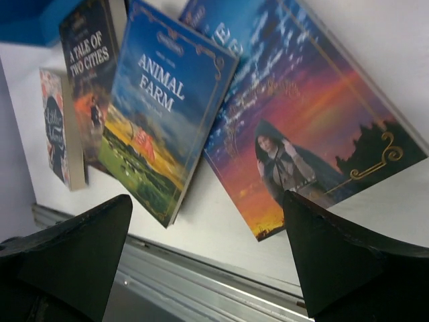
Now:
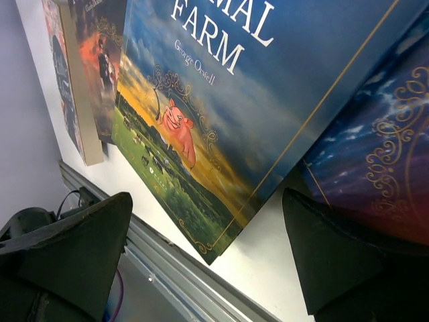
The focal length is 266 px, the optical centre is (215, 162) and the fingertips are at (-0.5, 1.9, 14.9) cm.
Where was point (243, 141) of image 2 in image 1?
[177, 142]
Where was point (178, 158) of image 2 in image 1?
[144, 160]
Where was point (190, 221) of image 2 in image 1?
[153, 199]
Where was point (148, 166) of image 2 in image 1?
[125, 171]
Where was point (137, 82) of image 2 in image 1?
[119, 119]
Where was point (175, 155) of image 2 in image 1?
[143, 158]
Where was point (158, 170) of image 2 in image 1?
[132, 172]
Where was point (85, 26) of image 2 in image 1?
[81, 89]
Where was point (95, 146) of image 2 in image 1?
[79, 173]
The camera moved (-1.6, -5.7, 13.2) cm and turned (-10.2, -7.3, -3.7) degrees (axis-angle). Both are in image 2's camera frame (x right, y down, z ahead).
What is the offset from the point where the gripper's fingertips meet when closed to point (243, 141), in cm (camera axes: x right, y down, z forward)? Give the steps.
In image 1: (177, 142)
Lens distortion: small
Corrected for the turn = (177, 142) rotated by (10.2, 7.3, 3.7) degrees = (214, 92)
Parallax in y = 92 − 141 = -49 px
Pixels from centre = 92 − 162 = -70 px
Depth = (focal length × move down − pixels from centre × move ahead) / parallax = (266 × (-5.7) − (-70) × 13.2) / (-49) = (-1516.2 − (-924)) / (-49) = -592.2 / (-49) = 12.1 cm
Right of the camera = (x − centre x) × depth / focal length = (243 − 215) × 12.1 / 266 = 1.3 cm
Down from the camera = (y − centre y) × depth / focal length = (141 − 162) × 12.1 / 266 = -1.0 cm
From the fingertips = (right, down, depth) − fingertips = (1.3, -1.0, 12.1) − (-0.5, 1.9, 14.9) = (1.8, -2.9, -2.8) cm
Between the fingers? no
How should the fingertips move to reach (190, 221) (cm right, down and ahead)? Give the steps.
In image 1: (153, 199)
Lens distortion: small
Corrected for the turn = (153, 199) rotated by (10.2, 7.3, 3.7) degrees = (188, 148)
Parallax in y = 148 − 221 = -73 px
Pixels from centre = 148 − 162 = -14 px
Depth = (focal length × move down − pixels from centre × move ahead) / parallax = (266 × (-5.7) − (-14) × 13.2) / (-73) = (-1516.2 − (-184.8)) / (-73) = -1331.4 / (-73) = 18.2 cm
Right of the camera = (x − centre x) × depth / focal length = (190 − 215) × 18.2 / 266 = -1.7 cm
Down from the camera = (y − centre y) × depth / focal length = (221 − 162) × 18.2 / 266 = 4.0 cm
From the fingertips = (right, down, depth) − fingertips = (-1.7, 4.0, 18.2) − (-0.5, 1.9, 14.9) = (-1.2, 2.1, 3.3) cm
Between the fingers? no
